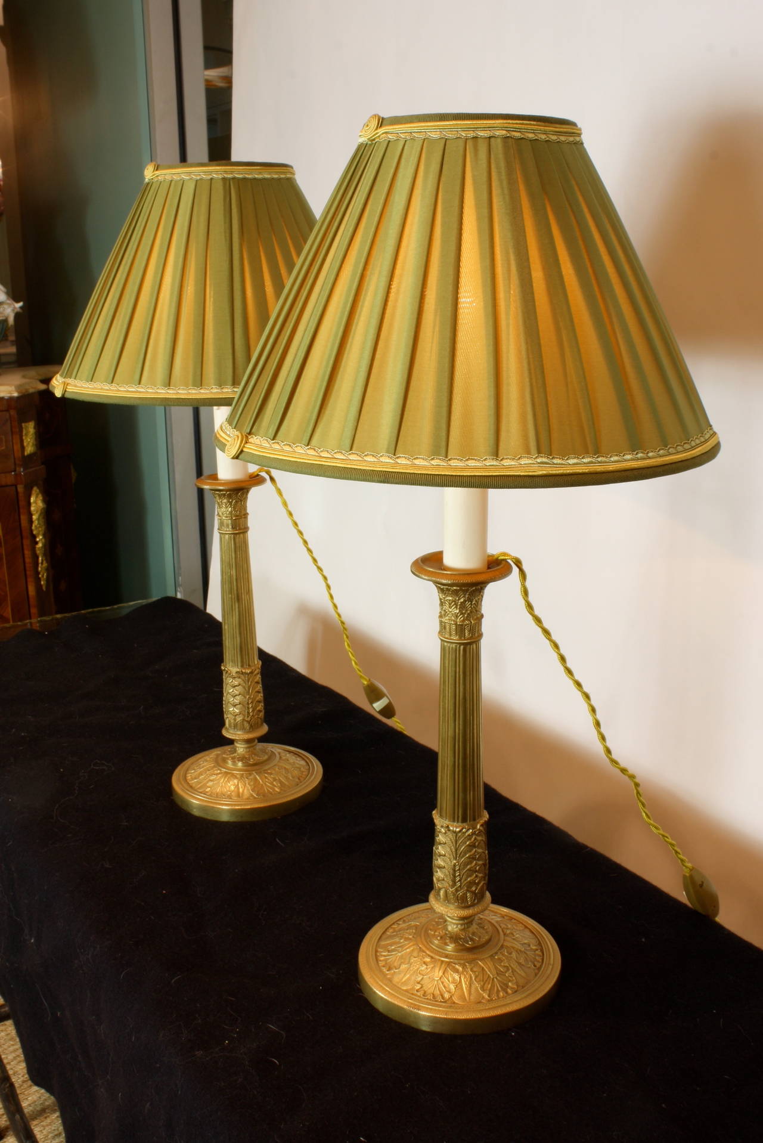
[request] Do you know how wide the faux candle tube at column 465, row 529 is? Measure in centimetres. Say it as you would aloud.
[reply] Three centimetres.
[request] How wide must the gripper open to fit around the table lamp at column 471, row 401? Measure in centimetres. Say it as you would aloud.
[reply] Twenty-seven centimetres.
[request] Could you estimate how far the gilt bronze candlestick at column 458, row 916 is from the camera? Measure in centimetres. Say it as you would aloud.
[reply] One hundred four centimetres.
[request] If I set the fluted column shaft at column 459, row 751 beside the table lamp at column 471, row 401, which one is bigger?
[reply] The table lamp.
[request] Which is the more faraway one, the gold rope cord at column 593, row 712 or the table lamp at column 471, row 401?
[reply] The gold rope cord.
